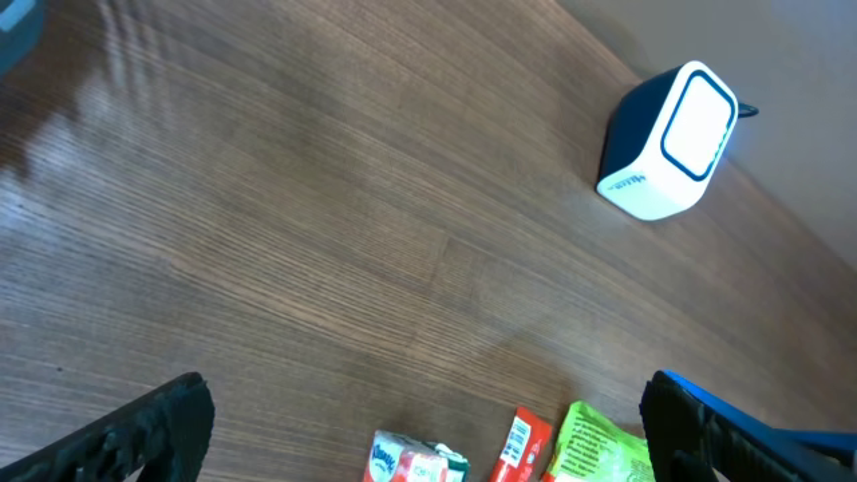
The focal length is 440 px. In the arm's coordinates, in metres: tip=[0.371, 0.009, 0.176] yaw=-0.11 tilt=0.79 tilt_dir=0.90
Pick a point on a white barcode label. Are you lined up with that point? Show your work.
White barcode label: pixel (518, 433)
Going straight down, the gripper lands at: (276, 349)
Gap right in the image ~ 0.183 m
Gap up in the image ~ -0.065 m
Image right, in the arm's axes = (cos(yaw), sin(yaw)) = (cos(-0.11), sin(-0.11)) = (0.994, -0.110)
Image up, in the arm's axes = (-sin(yaw), cos(yaw)) = (0.110, 0.994)
Move = gap right * image right + gap up * image up = 0.183 * (0.994, -0.110) + (-0.065) * (0.110, 0.994) = (0.175, -0.085) m
New position = tip + move = (0.371, 0.009) + (0.175, -0.085) = (0.546, -0.076) m
Length of the move = sqrt(0.175**2 + (-0.085)**2) = 0.195 m
Lined up (within 0.02 m)? 0.195 >= 0.02, so no
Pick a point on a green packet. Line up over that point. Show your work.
Green packet: pixel (599, 454)
Going straight down, the gripper lands at: (276, 349)
Gap right in the image ~ 0.248 m
Gap up in the image ~ -0.083 m
Image right, in the arm's axes = (cos(yaw), sin(yaw)) = (cos(-0.11), sin(-0.11)) = (0.994, -0.110)
Image up, in the arm's axes = (-sin(yaw), cos(yaw)) = (0.110, 0.994)
Move = gap right * image right + gap up * image up = 0.248 * (0.994, -0.110) + (-0.083) * (0.110, 0.994) = (0.237, -0.110) m
New position = tip + move = (0.371, 0.009) + (0.237, -0.110) = (0.608, -0.101) m
Length of the move = sqrt(0.237**2 + (-0.110)**2) = 0.261 m
Lined up to begin with (within 0.02 m)? 0.261 >= 0.02, so no
